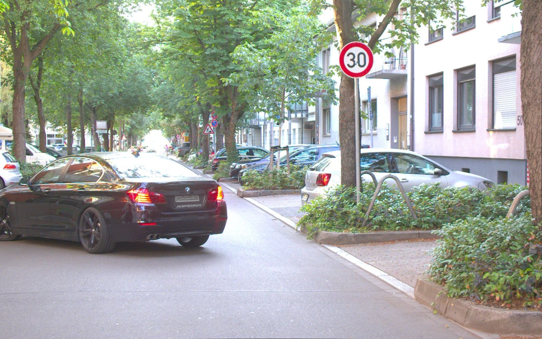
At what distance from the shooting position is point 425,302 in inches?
374

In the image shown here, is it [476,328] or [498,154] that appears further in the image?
[498,154]

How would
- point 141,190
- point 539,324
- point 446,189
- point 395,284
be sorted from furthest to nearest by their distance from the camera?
point 446,189
point 141,190
point 395,284
point 539,324

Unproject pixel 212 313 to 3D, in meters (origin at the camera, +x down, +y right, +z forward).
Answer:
(1.33, -0.52, 8.81)

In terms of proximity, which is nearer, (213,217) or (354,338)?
(354,338)

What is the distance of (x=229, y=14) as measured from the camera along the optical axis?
133 ft

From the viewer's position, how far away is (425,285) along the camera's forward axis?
9.66m

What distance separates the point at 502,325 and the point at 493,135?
20.1m

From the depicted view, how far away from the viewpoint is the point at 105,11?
3721 cm

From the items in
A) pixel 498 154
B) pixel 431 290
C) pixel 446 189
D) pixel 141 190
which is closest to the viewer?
pixel 431 290

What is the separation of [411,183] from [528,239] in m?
9.76

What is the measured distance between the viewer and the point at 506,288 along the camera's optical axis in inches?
322

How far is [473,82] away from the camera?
30.1 metres

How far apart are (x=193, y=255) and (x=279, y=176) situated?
16.1 metres

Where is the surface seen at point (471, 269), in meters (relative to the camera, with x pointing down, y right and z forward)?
(0.92, 1.82, 8.73)

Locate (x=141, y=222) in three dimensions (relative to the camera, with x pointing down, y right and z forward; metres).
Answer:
(0.76, -1.72, 13.00)

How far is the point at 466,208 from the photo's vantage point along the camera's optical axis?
15.8m

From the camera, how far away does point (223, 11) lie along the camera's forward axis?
41076 mm

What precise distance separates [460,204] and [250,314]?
7.96 meters

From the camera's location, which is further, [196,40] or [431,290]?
[196,40]

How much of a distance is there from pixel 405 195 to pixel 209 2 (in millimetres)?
23015

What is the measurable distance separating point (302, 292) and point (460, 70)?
70.0 ft

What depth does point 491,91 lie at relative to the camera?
1075 inches
